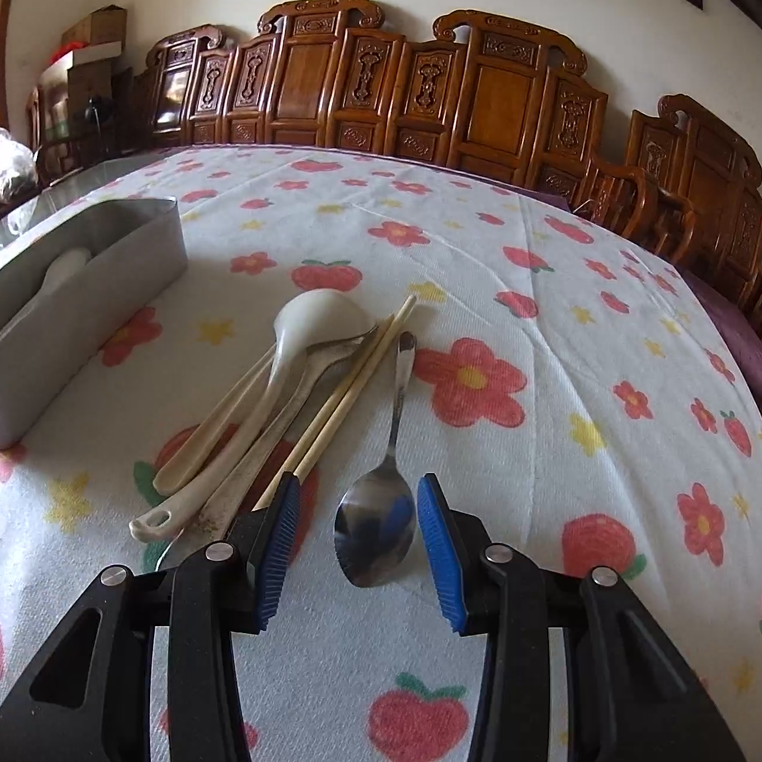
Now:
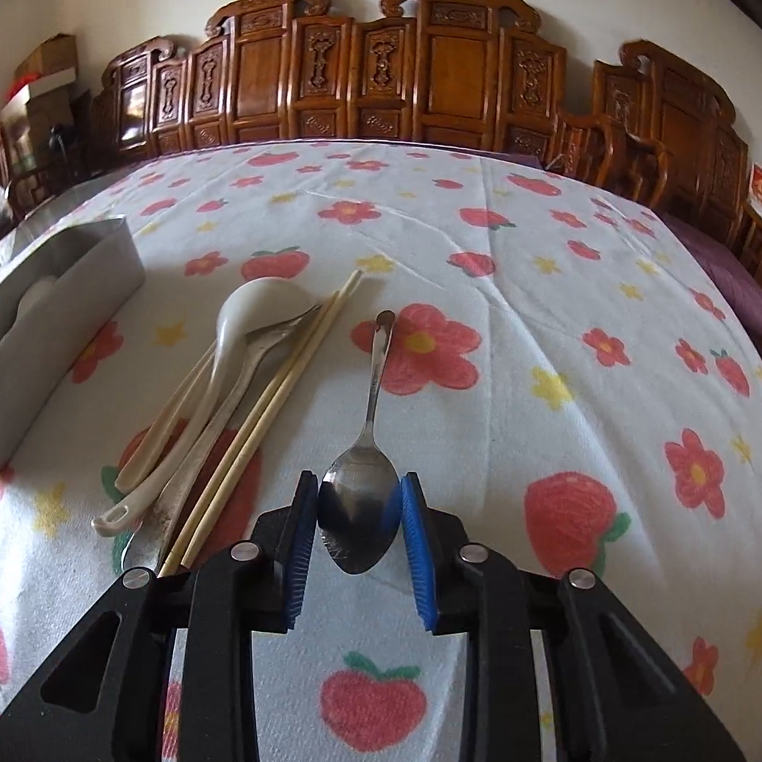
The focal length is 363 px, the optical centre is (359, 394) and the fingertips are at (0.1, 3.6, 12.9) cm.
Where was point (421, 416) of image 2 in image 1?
[474, 449]
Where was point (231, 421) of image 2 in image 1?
[288, 433]
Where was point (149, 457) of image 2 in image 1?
[195, 459]
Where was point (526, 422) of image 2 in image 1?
[564, 464]
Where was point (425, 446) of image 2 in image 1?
[478, 479]
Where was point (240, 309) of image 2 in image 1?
[303, 320]
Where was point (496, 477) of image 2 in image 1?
[538, 514]
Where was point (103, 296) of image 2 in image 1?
[145, 279]
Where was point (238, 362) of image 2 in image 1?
[298, 373]
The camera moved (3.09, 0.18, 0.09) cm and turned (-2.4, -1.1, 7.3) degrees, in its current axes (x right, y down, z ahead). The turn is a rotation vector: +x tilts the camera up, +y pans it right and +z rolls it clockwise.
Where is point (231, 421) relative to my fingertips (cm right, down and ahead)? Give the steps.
In image 1: (288, 433)
Lens distortion: small
Without the rotation = (288, 433) rotated by (2.4, 1.1, -7.3) degrees = (300, 426)
Shift in x = 300 - 231 = 69 px
Pixels from centre = 300 - 359 = -59 px
Depth = (focal length × move right - pixels from centre × move ahead) / shift = (363 × 3.09 - (-59) × 0.09) / 69 = (1121.67 - (-5.31)) / 69 = 1126.98 / 69 = 16.3 cm
Right of the camera ≈ -6.0 cm
Down from the camera ≈ 1.3 cm
From the fingertips = (right, down, depth) - fingertips = (-6.0, 1.3, 16.3) - (0.1, 3.6, 12.9) = (-6.1, -2.3, 3.4) cm
If I closed now, would that point be between the fingertips? no
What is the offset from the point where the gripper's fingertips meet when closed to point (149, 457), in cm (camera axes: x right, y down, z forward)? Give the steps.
In image 1: (195, 459)
Lens distortion: too large to triangulate
Estimated depth ≈ 14.1 cm
Right of the camera ≈ -9.3 cm
Down from the camera ≈ 2.8 cm
From the fingertips = (right, down, depth) - fingertips = (-9.3, 2.8, 14.1) - (0.1, 3.6, 12.9) = (-9.4, -0.8, 1.2) cm
If I closed now, would that point be between the fingertips? no
